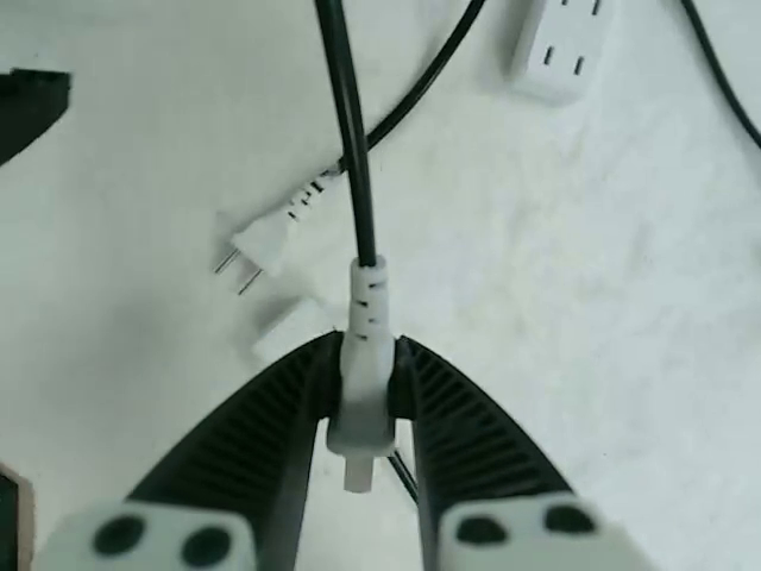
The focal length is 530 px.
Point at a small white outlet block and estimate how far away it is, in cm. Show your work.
Pixel: (287, 330)
Opposite edges: (254, 349), (323, 310)
Apparent span = √((323 − 254)² + (349 − 310)²) = 79 px
True span ≈ 3.4 cm
Depth = focal length × true span / apparent span = 530 × 3.4 / 79 = 22.8 cm
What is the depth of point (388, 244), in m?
0.22
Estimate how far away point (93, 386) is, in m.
0.23
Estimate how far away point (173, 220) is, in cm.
21.9
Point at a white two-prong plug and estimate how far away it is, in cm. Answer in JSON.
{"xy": [359, 403], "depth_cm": 12.2}
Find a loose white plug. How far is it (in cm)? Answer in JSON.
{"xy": [262, 250], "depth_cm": 21.1}
